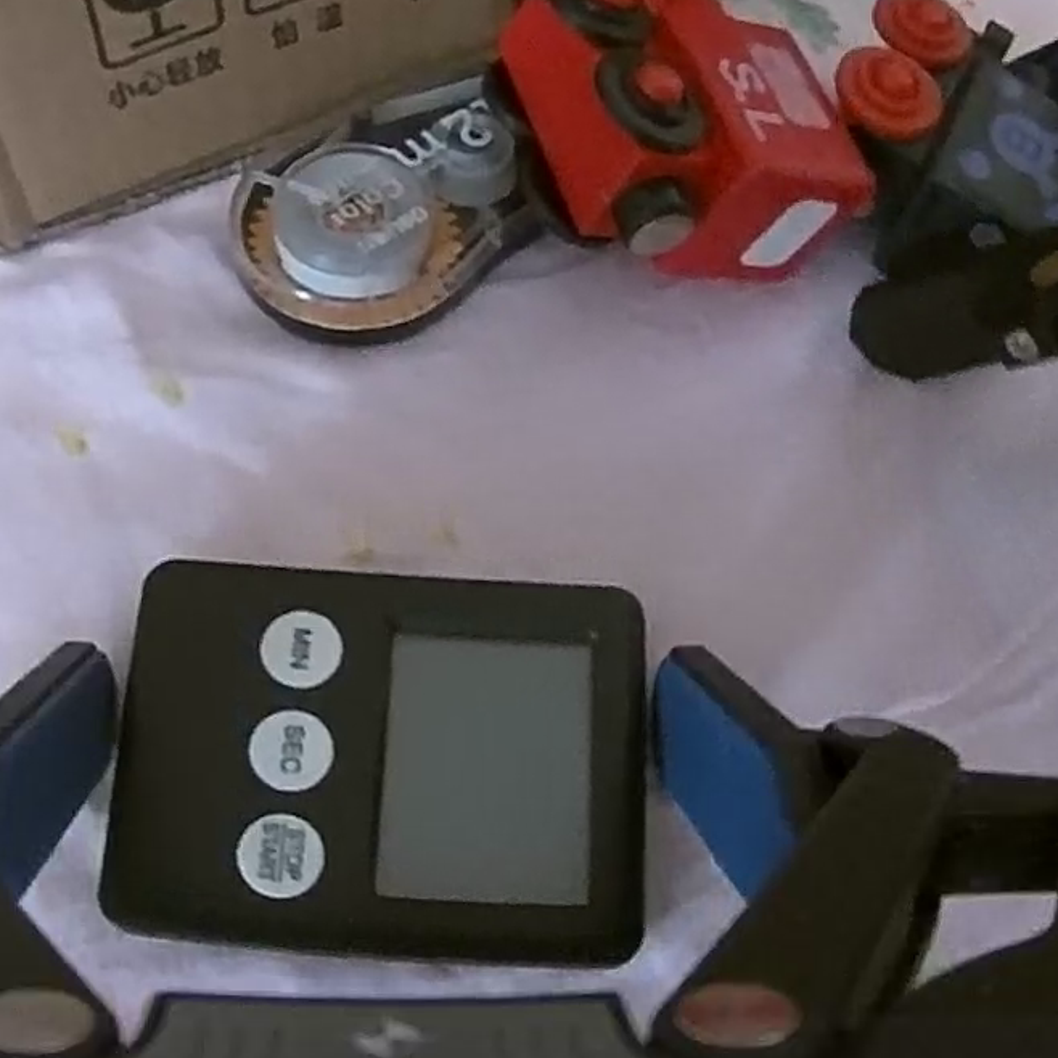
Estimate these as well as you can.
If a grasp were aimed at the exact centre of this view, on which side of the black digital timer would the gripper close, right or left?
Right.
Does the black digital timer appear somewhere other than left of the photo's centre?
No.
